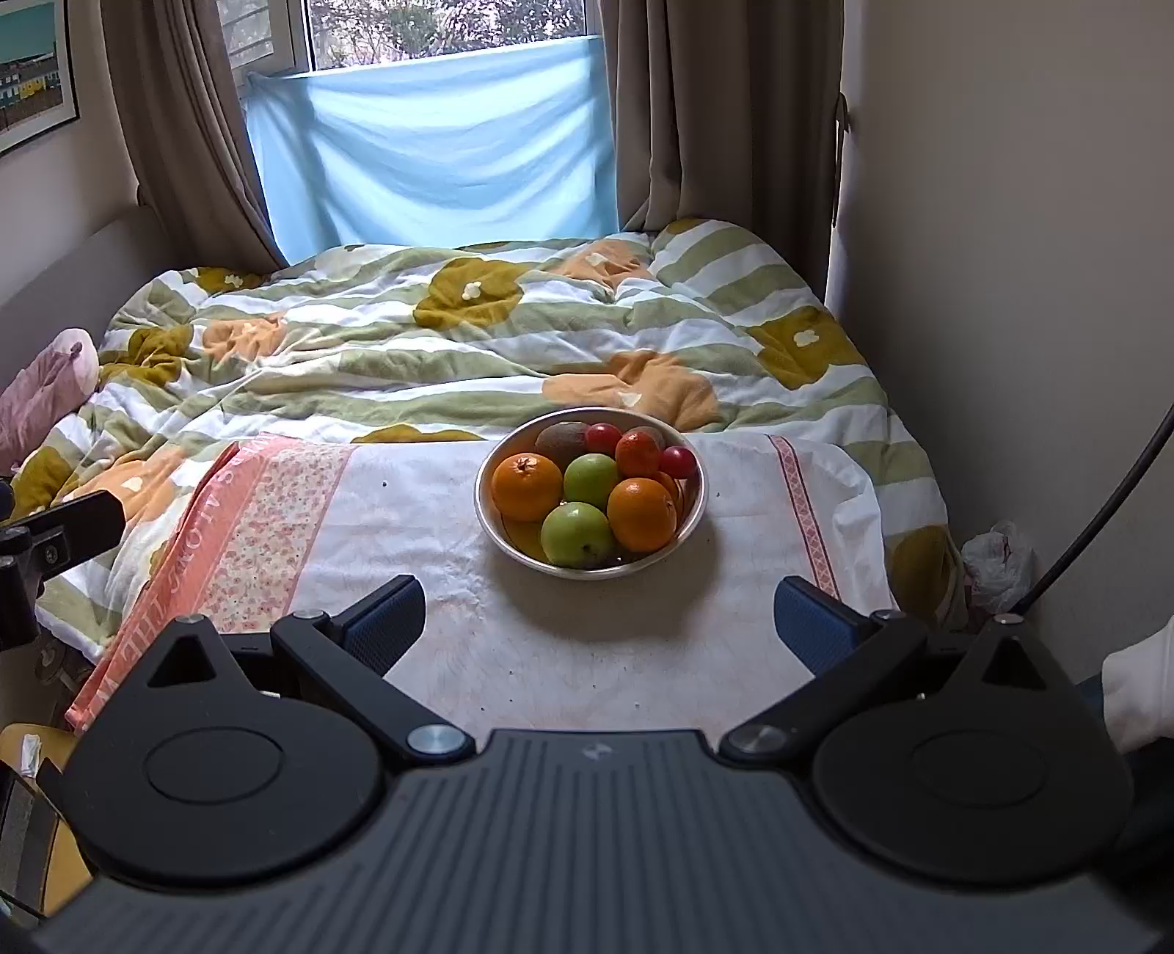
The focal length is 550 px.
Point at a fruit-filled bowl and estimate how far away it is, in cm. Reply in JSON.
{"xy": [548, 528], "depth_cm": 42.0}
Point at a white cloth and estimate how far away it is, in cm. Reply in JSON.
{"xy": [674, 643], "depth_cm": 38.6}
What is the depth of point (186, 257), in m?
1.368
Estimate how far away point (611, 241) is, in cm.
133.2
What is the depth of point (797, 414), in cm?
83.5
